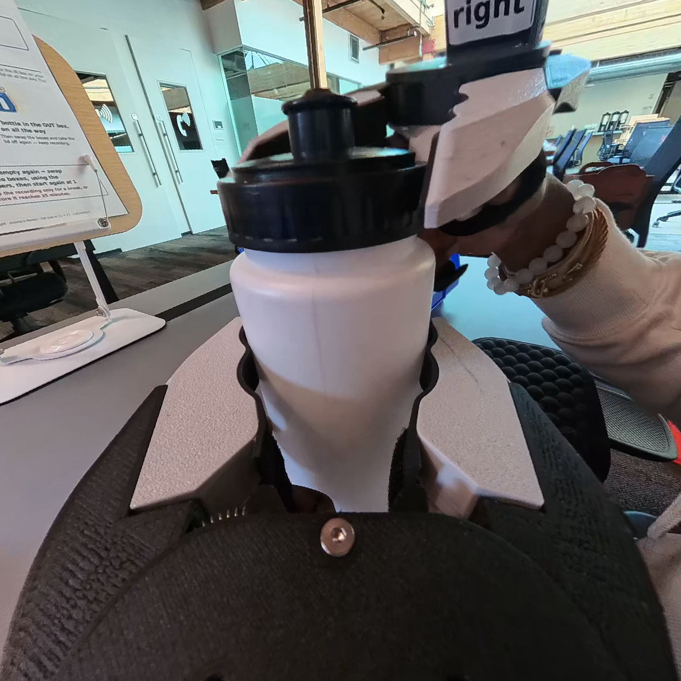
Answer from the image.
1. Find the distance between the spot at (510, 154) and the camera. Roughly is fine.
~7 centimetres
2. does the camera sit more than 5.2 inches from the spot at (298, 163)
no
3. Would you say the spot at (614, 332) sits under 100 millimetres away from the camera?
no
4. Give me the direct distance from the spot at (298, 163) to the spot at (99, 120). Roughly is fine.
~55 centimetres
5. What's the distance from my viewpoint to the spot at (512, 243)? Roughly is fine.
~19 centimetres
